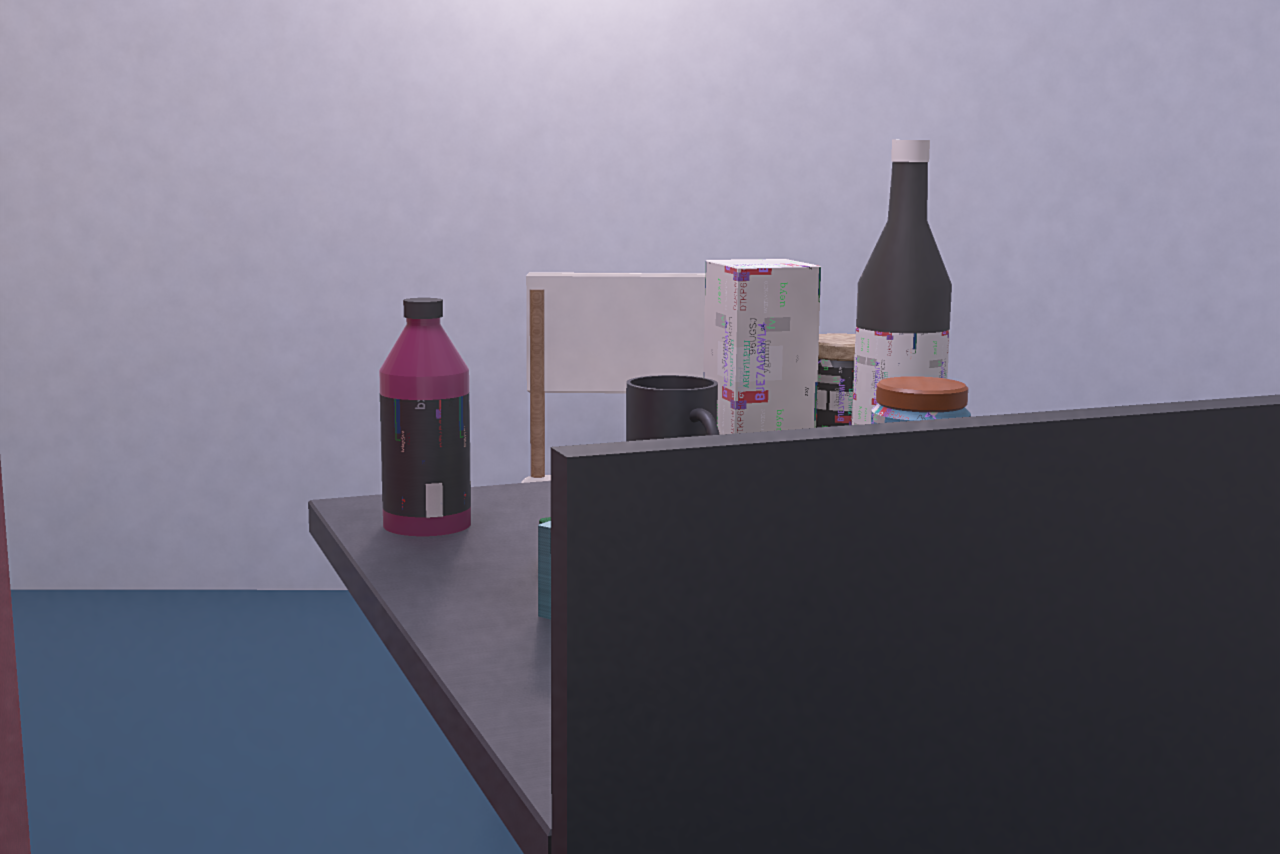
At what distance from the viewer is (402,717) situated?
9.290 ft

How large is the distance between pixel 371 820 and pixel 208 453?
141.0 cm

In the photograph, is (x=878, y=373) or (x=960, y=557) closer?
(x=960, y=557)

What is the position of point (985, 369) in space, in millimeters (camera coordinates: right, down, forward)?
(835, -139, 3552)

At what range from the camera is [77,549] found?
140.94 inches

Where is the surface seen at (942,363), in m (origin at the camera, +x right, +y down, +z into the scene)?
(0.244, -0.051, 1.186)

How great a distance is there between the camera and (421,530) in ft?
3.683

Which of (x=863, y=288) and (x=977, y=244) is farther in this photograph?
(x=977, y=244)

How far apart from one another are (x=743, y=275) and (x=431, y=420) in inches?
11.21

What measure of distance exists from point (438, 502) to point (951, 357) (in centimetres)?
259.7

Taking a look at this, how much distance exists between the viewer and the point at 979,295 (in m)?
3.517

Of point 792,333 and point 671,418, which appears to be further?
point 792,333

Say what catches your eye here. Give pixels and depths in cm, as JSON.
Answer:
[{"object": "bottle", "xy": [425, 428], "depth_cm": 110.7}]

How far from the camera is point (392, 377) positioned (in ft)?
3.629

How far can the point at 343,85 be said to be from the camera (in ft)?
11.098

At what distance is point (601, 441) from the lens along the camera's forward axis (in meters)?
3.562

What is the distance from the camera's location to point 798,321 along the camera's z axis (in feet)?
4.014

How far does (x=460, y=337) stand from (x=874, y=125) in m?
1.095
